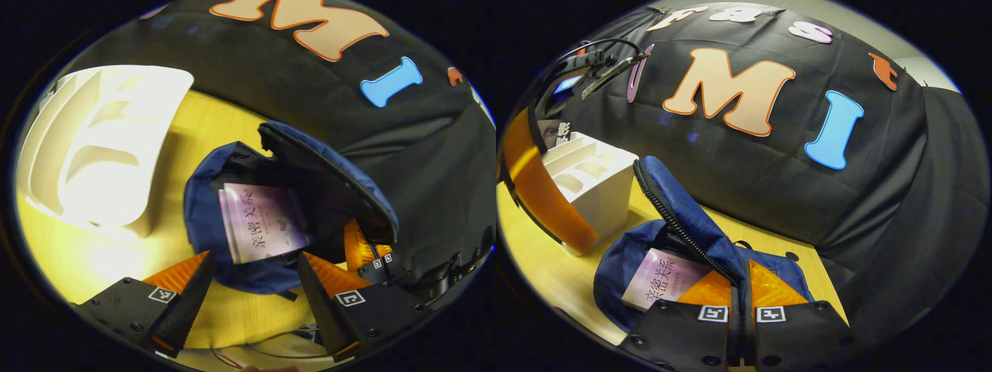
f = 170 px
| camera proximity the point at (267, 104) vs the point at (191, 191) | point at (191, 191) |
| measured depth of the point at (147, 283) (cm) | 7.2 |
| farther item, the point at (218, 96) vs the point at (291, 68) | point at (218, 96) |
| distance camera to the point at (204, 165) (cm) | 28.8 |
